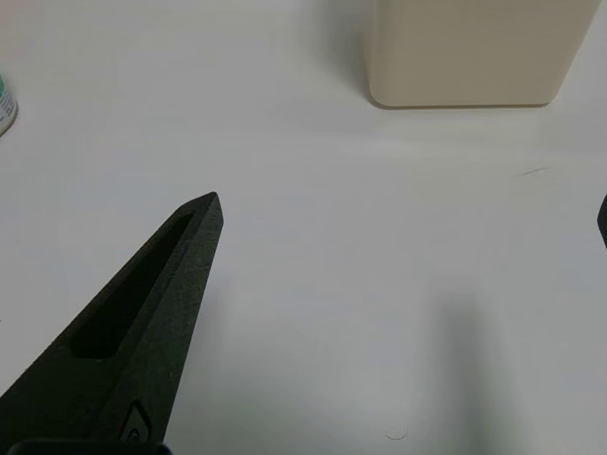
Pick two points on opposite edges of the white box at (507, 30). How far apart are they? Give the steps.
Real size ≈ 10.8 cm
Endpoints: (369, 30), (587, 30)
Size in the image = 587 - 369 = 218 px
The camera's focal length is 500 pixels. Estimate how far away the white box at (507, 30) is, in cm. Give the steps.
Depth = focal length · real size / size in the image = 500 · 10.8 / 218 = 24.8 cm
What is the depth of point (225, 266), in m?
0.210
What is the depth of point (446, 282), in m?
0.211
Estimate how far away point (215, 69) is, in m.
0.292
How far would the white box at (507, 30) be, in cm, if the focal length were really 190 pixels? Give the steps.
Depth = focal length · real size / size in the image = 190 · 10.8 / 218 = 9.4 cm
